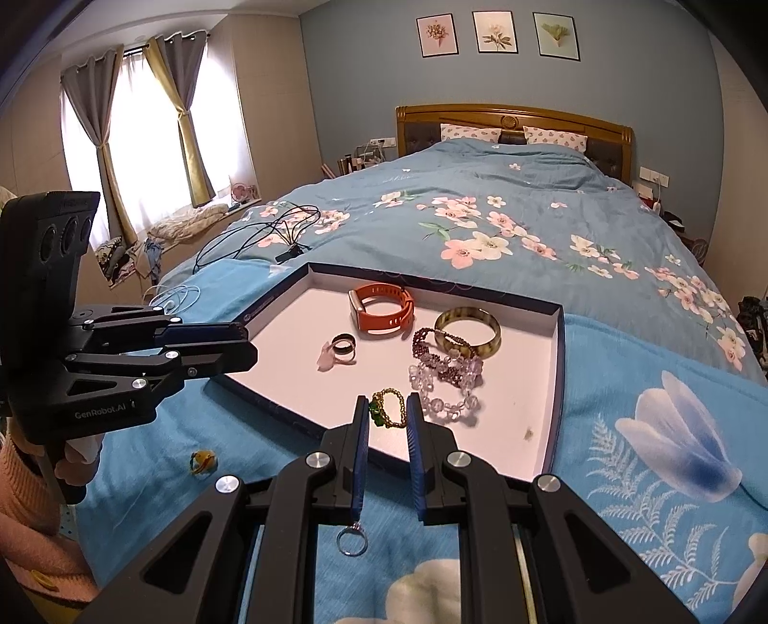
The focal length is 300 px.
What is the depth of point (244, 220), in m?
1.022
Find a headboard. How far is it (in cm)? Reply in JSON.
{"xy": [417, 122], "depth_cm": 184.7}
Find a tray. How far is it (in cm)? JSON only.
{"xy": [513, 432], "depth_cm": 18.4}
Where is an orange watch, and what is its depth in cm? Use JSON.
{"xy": [366, 321], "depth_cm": 27.4}
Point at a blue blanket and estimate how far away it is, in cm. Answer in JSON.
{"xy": [398, 577], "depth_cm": 12.1}
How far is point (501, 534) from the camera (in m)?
0.051
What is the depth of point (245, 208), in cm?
209.9
